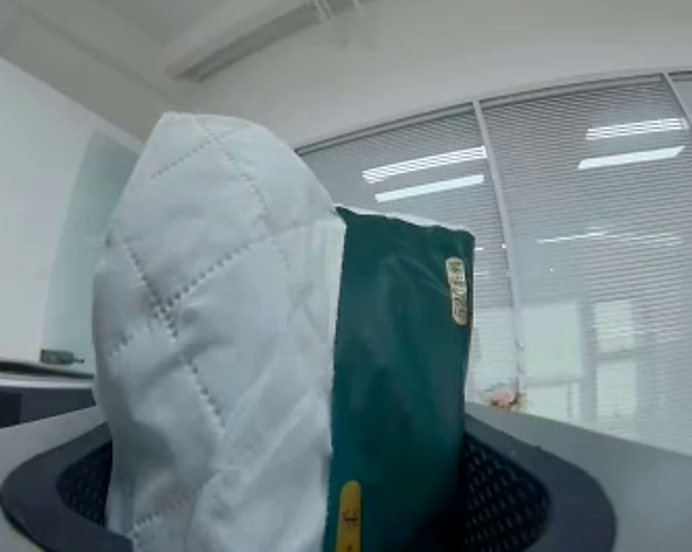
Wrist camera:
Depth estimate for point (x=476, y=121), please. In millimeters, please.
About 1414mm.

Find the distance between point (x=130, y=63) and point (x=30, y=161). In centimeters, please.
About 116.0cm.

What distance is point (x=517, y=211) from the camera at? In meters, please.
About 1.273m.

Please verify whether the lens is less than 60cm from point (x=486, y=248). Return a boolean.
False

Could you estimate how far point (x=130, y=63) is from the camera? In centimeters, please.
About 160.6cm.

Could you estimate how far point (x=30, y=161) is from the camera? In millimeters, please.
About 992mm.

